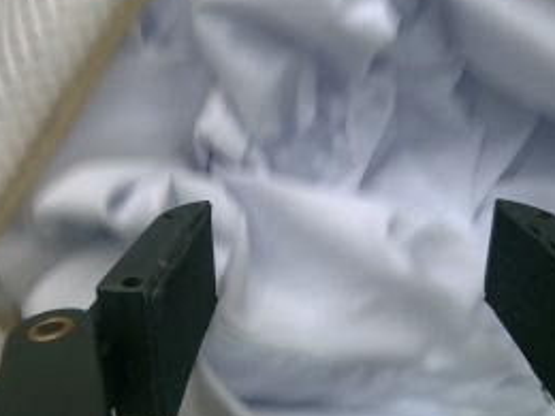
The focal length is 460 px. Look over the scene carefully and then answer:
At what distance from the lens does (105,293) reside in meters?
0.068

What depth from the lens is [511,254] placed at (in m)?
0.087

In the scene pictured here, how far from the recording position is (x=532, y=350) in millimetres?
81

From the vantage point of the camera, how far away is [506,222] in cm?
8.8

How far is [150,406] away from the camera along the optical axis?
0.226 feet

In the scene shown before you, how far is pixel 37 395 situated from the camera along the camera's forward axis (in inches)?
2.15

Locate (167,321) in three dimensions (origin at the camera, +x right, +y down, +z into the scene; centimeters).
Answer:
(-1.7, 1.7, 7.2)

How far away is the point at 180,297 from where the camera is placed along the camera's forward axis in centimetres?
7.7

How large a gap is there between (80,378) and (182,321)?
2.3 centimetres

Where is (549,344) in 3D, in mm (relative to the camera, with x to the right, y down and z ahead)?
(47, 23, 77)

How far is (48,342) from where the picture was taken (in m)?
0.063

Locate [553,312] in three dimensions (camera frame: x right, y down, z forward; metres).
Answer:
(0.047, 0.018, 0.075)

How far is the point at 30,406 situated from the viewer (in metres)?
0.053
